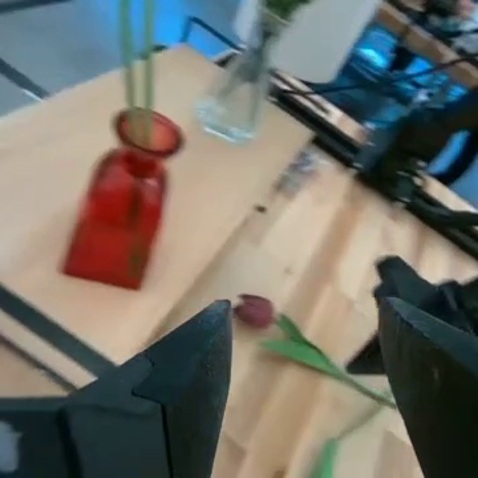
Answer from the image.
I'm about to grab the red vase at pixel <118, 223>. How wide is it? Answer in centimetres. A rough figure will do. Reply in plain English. The red vase at pixel <118, 223> is roughly 4 centimetres across.
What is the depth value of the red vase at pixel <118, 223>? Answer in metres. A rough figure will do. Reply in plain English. Measured from the camera, the red vase at pixel <118, 223> is 0.25 metres away.
